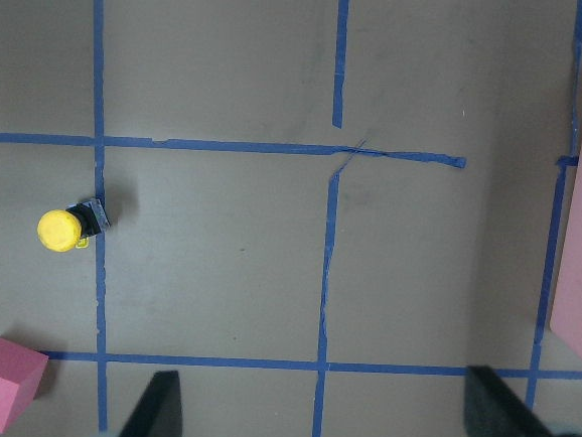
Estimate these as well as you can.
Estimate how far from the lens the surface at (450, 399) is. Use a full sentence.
The distance from the camera to the surface at (450, 399) is 20.9 inches.
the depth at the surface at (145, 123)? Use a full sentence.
From where the picture was taken, the surface at (145, 123) is about 18.6 inches away.
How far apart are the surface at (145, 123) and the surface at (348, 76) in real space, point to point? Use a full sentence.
The surface at (145, 123) and the surface at (348, 76) are 8.3 inches apart.
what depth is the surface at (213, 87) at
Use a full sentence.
The range from the camera to the surface at (213, 87) is 18.4 inches.
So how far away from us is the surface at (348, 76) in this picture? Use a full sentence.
The surface at (348, 76) sits 18.5 inches from the camera.
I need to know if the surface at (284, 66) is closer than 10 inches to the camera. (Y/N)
N.
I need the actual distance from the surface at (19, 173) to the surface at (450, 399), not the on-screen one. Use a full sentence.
The real-world distance between the surface at (19, 173) and the surface at (450, 399) is approximately 20.8 inches.
